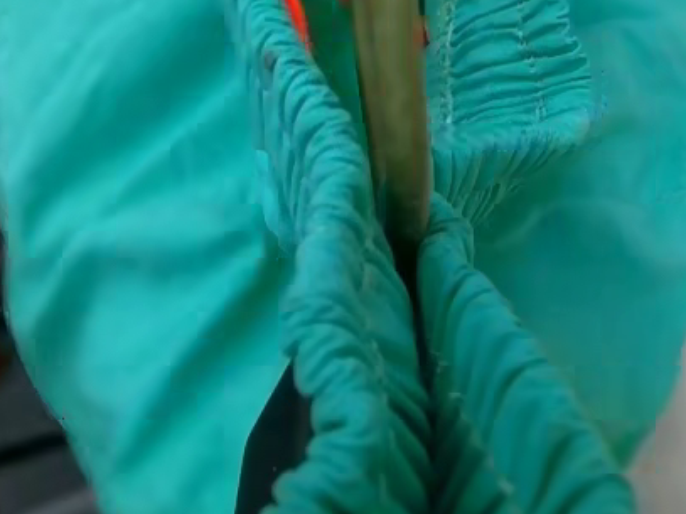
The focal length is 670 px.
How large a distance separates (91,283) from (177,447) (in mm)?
48

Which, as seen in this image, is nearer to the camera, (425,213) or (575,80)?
(425,213)

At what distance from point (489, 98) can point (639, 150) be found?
4.3 centimetres

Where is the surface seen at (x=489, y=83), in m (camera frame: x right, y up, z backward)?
(0.030, 0.035, -0.135)

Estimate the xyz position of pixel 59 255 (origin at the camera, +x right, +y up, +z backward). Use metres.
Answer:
(-0.073, 0.000, -0.170)

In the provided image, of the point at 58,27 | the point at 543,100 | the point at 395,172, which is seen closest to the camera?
the point at 395,172

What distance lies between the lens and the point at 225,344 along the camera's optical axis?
0.491ft

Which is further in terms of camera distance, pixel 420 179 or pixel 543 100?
pixel 543 100

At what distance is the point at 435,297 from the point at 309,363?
0.055 feet

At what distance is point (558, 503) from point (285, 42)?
0.061 metres

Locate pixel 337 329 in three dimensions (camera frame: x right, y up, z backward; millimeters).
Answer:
(0, -7, -63)

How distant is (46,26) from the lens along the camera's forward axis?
197mm

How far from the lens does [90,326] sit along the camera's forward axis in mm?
167

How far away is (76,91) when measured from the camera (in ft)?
0.589

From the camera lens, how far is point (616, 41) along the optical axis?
6.14 inches

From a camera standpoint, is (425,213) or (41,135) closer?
(425,213)

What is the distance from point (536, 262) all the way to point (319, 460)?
9.8 cm

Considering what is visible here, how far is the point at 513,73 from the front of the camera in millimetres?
136

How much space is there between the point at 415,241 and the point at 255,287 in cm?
7.3

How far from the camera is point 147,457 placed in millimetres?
155

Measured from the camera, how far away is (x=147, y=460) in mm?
155

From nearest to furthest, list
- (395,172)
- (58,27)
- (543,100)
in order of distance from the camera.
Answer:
(395,172)
(543,100)
(58,27)

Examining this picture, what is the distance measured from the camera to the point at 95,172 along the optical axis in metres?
0.179
